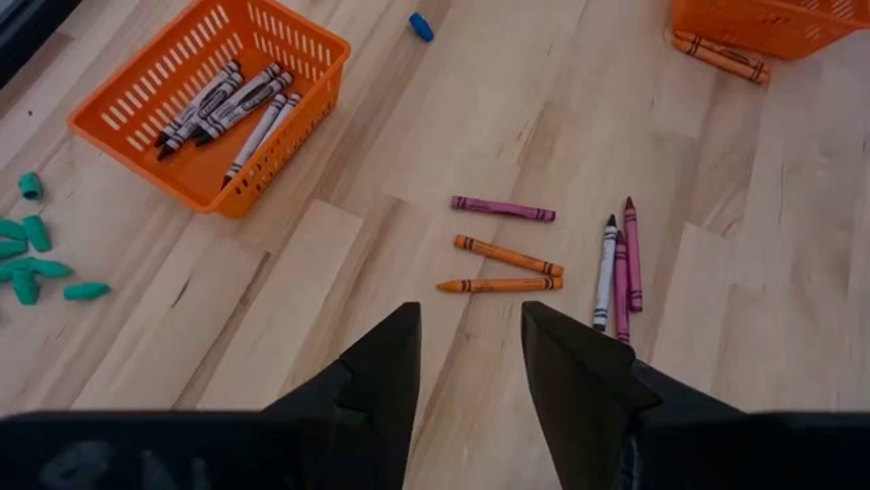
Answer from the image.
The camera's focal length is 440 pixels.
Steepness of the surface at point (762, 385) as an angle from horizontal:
0°
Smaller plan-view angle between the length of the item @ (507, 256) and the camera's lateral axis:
17°
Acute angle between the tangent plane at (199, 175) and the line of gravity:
88°
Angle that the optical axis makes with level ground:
72°
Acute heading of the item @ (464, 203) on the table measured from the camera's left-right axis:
8°
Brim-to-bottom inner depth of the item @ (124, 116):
2 inches
